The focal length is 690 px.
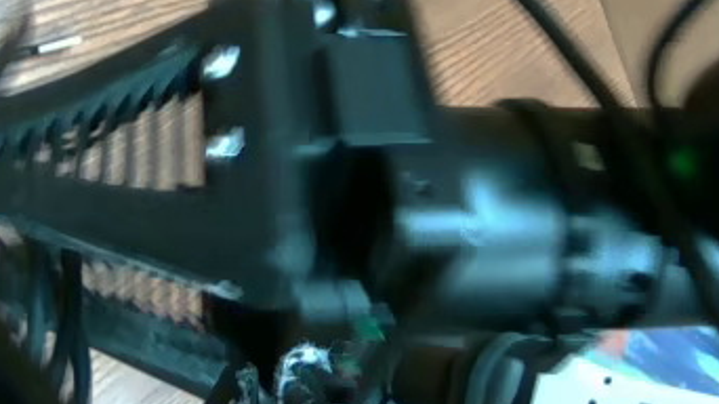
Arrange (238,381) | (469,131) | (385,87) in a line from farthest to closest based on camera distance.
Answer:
(469,131) > (385,87) > (238,381)

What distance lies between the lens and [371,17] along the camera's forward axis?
0.131 meters

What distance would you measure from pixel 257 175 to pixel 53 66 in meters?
0.389

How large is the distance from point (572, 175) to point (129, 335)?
108 mm

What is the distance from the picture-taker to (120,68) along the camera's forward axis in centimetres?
13.2

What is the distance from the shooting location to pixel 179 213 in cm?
11.3

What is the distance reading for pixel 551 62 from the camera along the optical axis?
83.0cm

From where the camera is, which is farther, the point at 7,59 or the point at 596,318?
the point at 7,59

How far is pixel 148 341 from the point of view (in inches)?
6.39

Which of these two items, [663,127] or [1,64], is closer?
[663,127]

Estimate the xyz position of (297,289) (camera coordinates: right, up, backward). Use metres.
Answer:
(-0.011, -0.014, -0.114)

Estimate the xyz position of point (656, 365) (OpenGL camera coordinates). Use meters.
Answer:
(0.478, -0.262, -1.193)

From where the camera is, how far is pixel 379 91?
0.122 m

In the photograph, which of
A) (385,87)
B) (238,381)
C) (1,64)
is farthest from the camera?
(1,64)

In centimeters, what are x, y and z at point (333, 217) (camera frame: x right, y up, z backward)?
(-0.5, -0.3, -13.1)

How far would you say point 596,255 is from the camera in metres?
0.148

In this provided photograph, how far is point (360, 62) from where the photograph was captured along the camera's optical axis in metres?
0.124

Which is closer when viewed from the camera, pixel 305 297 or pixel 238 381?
pixel 238 381

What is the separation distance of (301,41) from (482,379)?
394mm

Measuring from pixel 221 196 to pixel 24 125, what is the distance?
4.7 centimetres

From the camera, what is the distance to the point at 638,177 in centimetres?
15.2

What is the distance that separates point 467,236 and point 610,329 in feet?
0.210

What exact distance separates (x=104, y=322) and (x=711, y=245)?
0.451 ft
